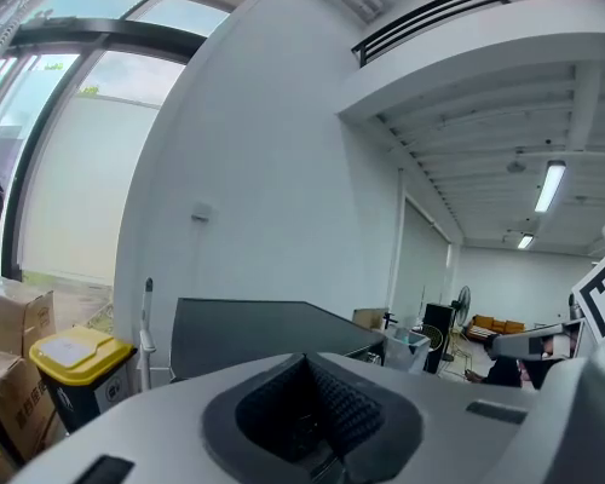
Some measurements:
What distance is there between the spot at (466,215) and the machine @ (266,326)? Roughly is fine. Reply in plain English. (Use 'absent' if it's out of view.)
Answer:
Going straight from the spot at (466,215) to the machine @ (266,326) covers 446 cm.
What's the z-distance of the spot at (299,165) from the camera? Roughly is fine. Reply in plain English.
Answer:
The spot at (299,165) is at a depth of 122 cm.
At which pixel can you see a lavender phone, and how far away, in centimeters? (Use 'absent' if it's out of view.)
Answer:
absent
